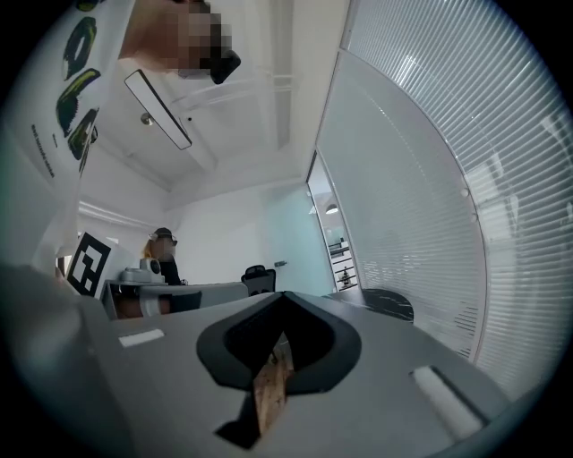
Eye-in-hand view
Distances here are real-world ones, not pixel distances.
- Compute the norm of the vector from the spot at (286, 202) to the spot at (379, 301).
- 7 feet
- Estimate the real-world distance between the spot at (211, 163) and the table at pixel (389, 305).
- 12 feet
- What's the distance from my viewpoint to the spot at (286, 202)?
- 8 feet
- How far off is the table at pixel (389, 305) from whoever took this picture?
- 2 feet
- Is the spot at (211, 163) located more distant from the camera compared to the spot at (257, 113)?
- Yes
